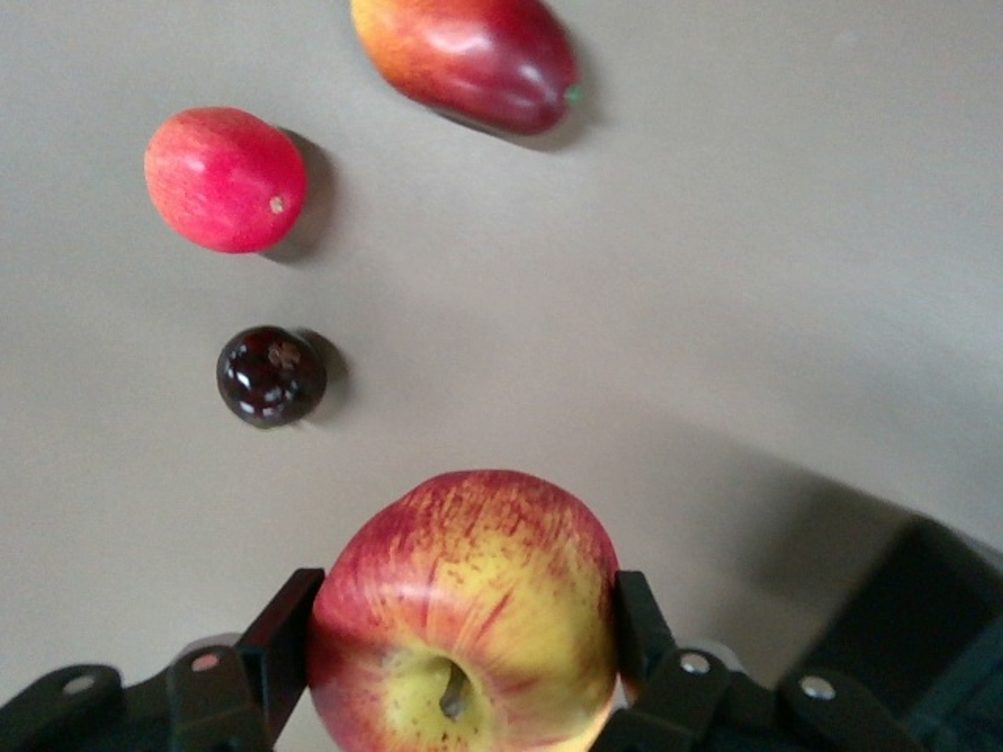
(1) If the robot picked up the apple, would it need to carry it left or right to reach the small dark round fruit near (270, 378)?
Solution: left
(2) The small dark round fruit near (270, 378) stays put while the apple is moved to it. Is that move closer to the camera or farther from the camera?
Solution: farther
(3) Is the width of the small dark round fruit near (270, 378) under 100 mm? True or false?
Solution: true
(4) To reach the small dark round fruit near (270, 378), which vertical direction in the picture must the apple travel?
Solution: up
